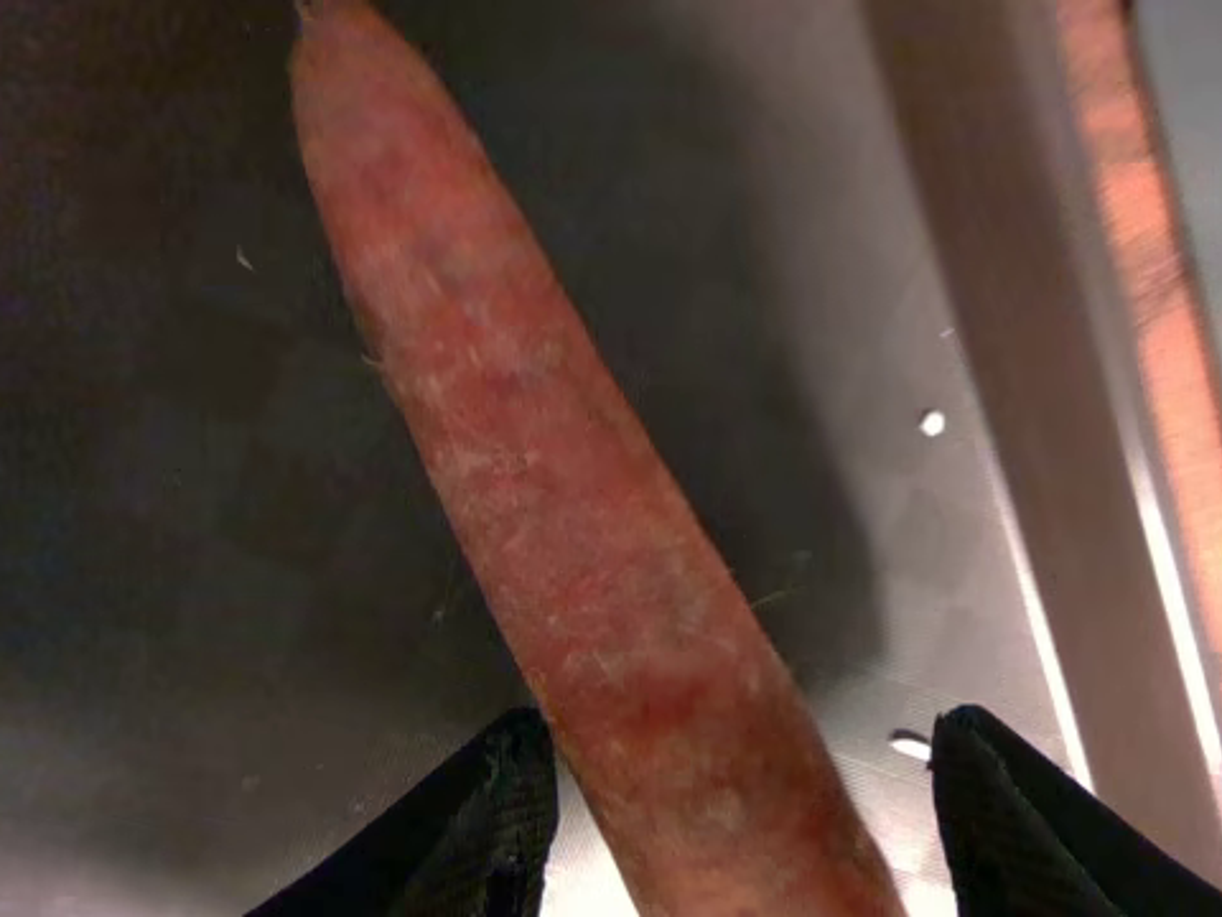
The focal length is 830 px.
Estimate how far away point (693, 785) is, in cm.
7.7
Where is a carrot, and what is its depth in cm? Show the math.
Position in the image: (660, 683)
Opposite edges: (457, 533), (646, 438)
Apparent size = √((646 − 457)² + (533 − 438)²) = 212 px
True size ≈ 2.0 cm
Distance from the camera = focal length × true size ÷ apparent size = 830 × 2.0 ÷ 212 = 7.8 cm
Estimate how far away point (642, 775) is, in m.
0.08
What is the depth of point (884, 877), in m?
0.09
